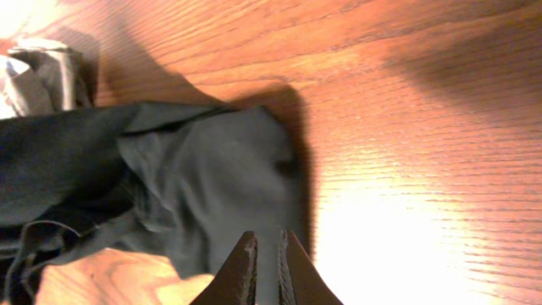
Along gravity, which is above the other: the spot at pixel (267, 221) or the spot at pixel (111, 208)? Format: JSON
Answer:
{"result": "spot at pixel (111, 208)"}
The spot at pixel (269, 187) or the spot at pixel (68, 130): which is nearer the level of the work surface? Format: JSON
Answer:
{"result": "spot at pixel (269, 187)"}
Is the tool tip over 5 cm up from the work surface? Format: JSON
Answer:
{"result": true}
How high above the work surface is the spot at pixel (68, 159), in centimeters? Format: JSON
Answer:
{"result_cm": 8.4}
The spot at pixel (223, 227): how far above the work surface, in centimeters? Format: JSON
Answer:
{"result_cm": 2.1}
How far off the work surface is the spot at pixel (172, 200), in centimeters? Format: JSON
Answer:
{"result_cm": 2.9}
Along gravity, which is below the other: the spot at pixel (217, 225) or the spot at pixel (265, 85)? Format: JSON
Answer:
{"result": "spot at pixel (265, 85)"}
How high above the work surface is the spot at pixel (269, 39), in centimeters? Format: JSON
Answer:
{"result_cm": 0.0}
